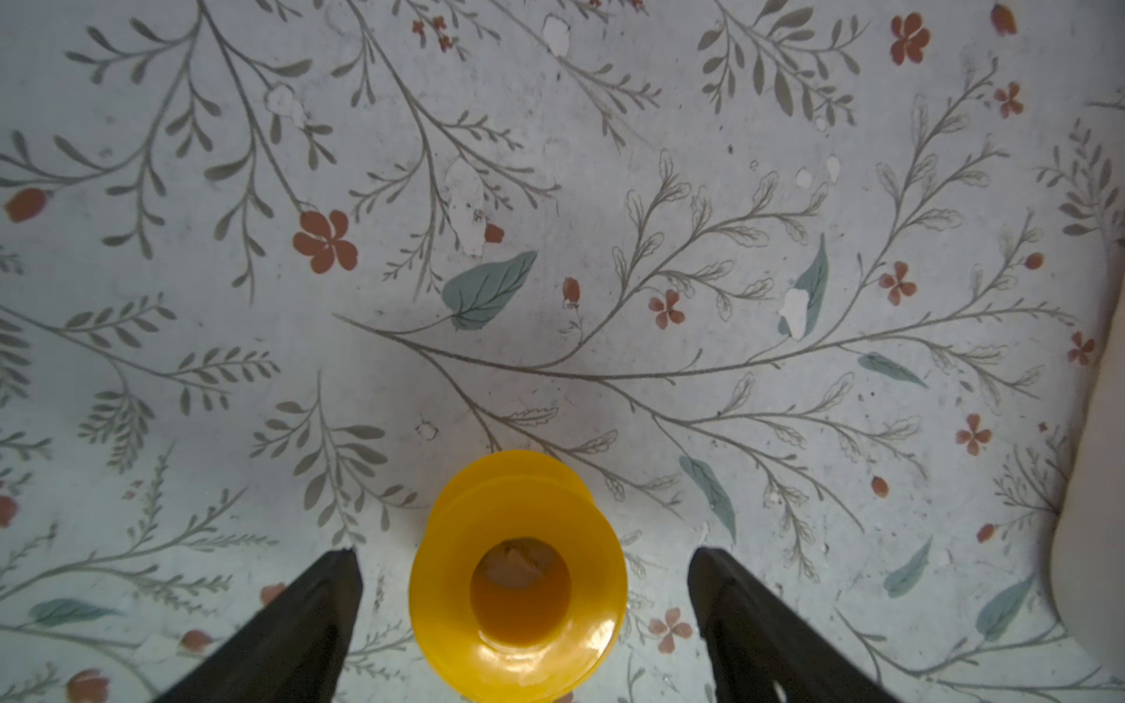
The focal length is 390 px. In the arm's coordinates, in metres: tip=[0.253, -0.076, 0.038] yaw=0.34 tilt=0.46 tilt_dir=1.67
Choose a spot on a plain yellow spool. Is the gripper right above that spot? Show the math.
Plain yellow spool: at (513, 645)
Where the gripper would land: (525, 514)
Error right in the image ~ -0.005 m
Error up in the image ~ -0.021 m
Image right, in the arm's axes = (cos(yaw), sin(yaw)) = (cos(0.34), sin(0.34)) = (0.943, 0.333)
Image up, in the arm's axes = (-sin(yaw), cos(yaw)) = (-0.333, 0.943)
Move = error right * image right + error up * image up = -0.005 * (0.943, 0.333) + (-0.021) * (-0.333, 0.943) = (0.002, -0.021) m
Goal = tip + move = (0.253, -0.076) + (0.002, -0.021) = (0.255, -0.097) m
Distance to move = sqrt(0.002**2 + (-0.021)**2) = 0.021 m
Lined up (within 0.02 m)? 0.021 >= 0.02, so no
